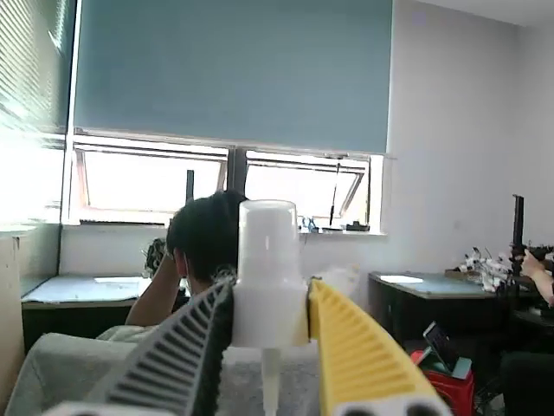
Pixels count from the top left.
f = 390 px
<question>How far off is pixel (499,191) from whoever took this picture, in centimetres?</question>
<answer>320.9</answer>
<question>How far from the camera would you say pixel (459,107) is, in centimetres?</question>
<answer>314.4</answer>
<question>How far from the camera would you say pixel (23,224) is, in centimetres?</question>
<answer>187.0</answer>
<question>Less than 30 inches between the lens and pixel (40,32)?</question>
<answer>Nope</answer>
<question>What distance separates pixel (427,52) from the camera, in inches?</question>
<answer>121.0</answer>
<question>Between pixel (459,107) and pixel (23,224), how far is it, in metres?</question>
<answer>3.080</answer>
